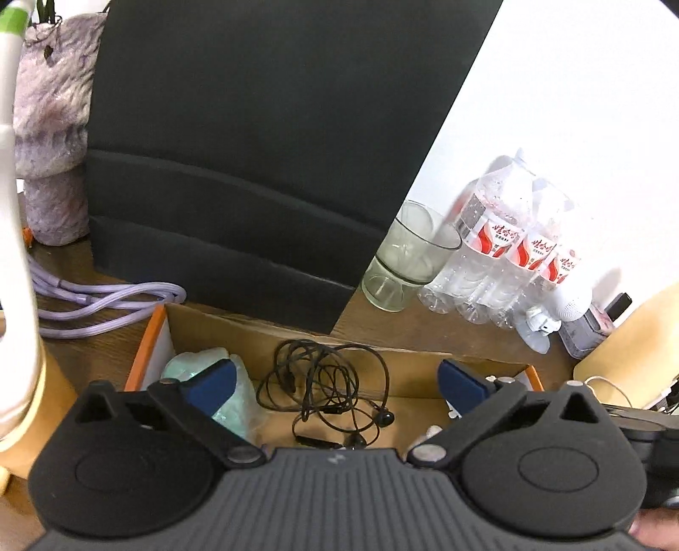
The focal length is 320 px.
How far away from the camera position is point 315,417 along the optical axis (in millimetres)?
236

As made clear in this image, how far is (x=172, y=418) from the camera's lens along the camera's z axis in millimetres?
70

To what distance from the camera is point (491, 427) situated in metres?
0.07

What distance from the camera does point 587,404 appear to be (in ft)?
0.22

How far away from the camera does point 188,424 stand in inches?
2.65

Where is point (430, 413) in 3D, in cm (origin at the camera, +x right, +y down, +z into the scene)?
(8.7, 12.2, 27.3)

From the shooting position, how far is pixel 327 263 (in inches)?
10.02

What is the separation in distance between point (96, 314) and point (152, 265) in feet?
0.23

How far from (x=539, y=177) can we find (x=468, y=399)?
1.017 ft

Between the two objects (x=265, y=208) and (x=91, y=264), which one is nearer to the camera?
(x=265, y=208)

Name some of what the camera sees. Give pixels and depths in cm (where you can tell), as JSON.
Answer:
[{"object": "pale green crumpled wrapper", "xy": [241, 383]}, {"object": "purple cable", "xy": [96, 296]}, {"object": "shallow cardboard box", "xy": [262, 335], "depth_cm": 20.3}]

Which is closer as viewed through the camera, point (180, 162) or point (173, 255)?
point (180, 162)

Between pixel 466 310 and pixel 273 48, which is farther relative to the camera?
pixel 466 310

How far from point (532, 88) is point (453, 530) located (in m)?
0.37

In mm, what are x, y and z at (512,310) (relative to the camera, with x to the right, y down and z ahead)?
(266, 40, 431)

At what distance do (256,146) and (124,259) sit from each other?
169mm

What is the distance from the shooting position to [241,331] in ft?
0.65

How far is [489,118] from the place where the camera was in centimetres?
26.9
